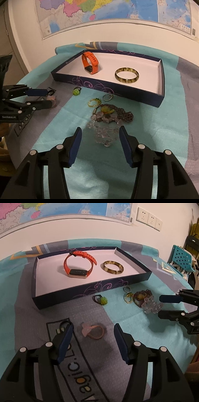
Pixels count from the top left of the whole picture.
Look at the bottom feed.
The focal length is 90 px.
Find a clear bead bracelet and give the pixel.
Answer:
(151,304)

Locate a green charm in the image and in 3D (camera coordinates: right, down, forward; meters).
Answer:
(102, 301), at (0.005, -0.003, 0.169)

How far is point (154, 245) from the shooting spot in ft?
1.603

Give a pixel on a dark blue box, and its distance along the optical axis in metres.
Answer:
[64, 297], 0.153 metres

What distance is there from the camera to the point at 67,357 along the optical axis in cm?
10.6

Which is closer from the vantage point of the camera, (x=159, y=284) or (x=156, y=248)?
(x=159, y=284)

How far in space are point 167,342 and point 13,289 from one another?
0.367 metres

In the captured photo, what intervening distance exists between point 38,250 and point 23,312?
0.847 ft

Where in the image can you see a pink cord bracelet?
[93, 330]

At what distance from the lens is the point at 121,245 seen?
396 millimetres

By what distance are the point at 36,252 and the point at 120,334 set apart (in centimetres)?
37.2

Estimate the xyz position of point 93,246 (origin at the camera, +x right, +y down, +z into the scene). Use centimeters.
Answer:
(-1.7, -19.5, 29.0)

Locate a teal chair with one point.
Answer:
(182,259)

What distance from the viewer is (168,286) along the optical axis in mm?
264

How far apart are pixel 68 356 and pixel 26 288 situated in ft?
0.574

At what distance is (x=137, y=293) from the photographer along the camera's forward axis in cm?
20.3

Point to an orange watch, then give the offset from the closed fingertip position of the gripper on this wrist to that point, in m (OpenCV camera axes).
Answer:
(79, 265), offset (-0.046, -0.137, 0.115)

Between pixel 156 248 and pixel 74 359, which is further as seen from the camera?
pixel 156 248

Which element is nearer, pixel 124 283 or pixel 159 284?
pixel 124 283

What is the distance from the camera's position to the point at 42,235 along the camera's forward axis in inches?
9.08

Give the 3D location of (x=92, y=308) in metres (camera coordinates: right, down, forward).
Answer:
(-0.013, 0.011, 0.165)

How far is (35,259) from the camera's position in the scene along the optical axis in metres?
0.199

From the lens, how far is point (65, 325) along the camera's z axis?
136mm
